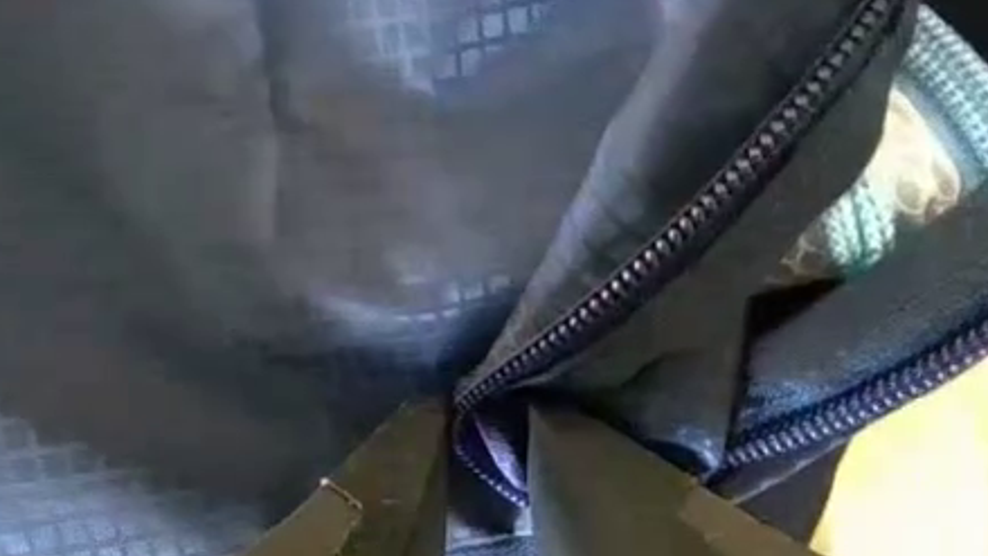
- Sideways adjustment for the zipper @ column 471, row 453 in millimetres? Roughly is fine.
- left by 3mm
